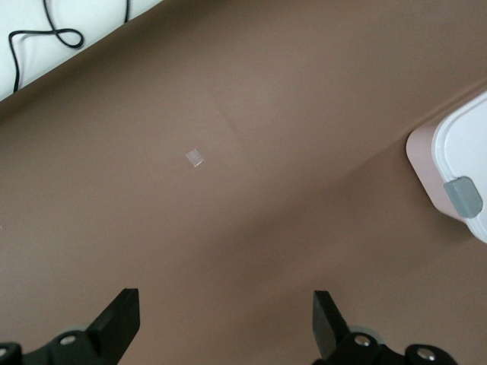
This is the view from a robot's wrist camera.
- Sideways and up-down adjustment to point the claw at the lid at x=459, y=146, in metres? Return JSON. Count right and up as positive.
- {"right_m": 0.329, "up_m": 0.097}
